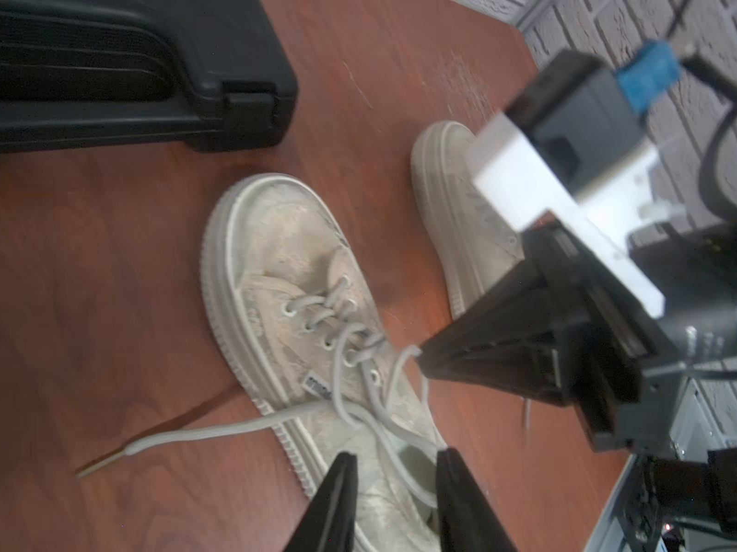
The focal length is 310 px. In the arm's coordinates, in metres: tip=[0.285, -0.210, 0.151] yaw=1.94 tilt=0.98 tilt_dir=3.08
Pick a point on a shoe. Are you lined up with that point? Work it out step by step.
Shoe: at (478, 248)
Spot straight below the gripper: (306, 442)
Offset right in the picture ≈ 0.139 m
Offset up in the picture ≈ 0.149 m
Picture right, in the arm's axes = (cos(yaw), sin(yaw)) = (cos(1.94), sin(1.94)) = (-0.361, 0.933)
Picture up, in the arm's axes = (-sin(yaw), cos(yaw)) = (-0.933, -0.361)
Move = offset right * picture right + offset up * picture up = 0.139 * (-0.361, 0.933) + 0.149 * (-0.933, -0.361) = (-0.189, 0.076) m
Goal = tip + move = (0.285, -0.210) + (-0.189, 0.076) = (0.096, -0.134) m
Distance to move = sqrt((-0.189)^2 + 0.076^2) = 0.204 m
Lined up (within 0.02 m)? 0.204 >= 0.02, so no
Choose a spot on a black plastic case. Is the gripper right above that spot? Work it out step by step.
Black plastic case: at (82, 73)
Spot straight below the gripper: (306, 442)
Offset right in the picture ≈ -0.143 m
Offset up in the picture ≈ 0.176 m
Picture right, in the arm's axes = (cos(yaw), sin(yaw)) = (cos(1.94), sin(1.94)) = (-0.361, 0.933)
Picture up, in the arm's axes = (-sin(yaw), cos(yaw)) = (-0.933, -0.361)
Move = offset right * picture right + offset up * picture up = -0.143 * (-0.361, 0.933) + 0.176 * (-0.933, -0.361) = (-0.113, -0.197) m
Goal = tip + move = (0.285, -0.210) + (-0.113, -0.197) = (0.172, -0.407) m
Distance to move = sqrt((-0.113)^2 + (-0.197)^2) = 0.227 m
Lined up (within 0.02 m)? 0.227 >= 0.02, so no
